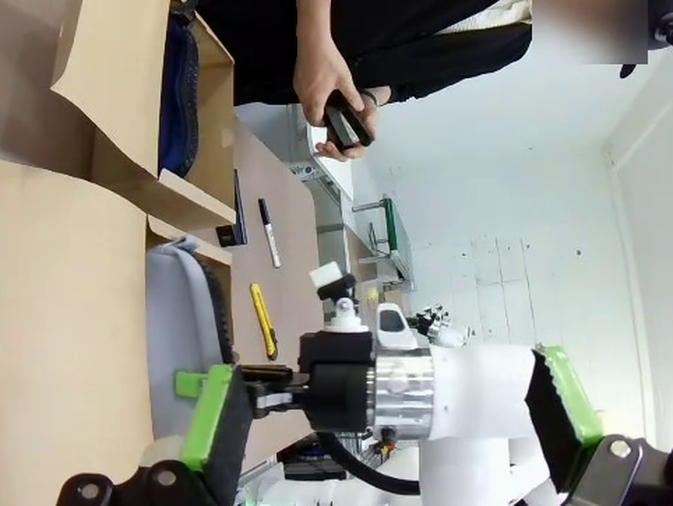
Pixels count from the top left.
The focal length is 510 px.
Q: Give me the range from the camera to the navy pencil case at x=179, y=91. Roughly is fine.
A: approx. 0.5 m
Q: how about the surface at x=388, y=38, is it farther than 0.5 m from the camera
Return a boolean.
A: true
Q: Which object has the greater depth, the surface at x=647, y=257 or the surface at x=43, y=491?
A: the surface at x=647, y=257
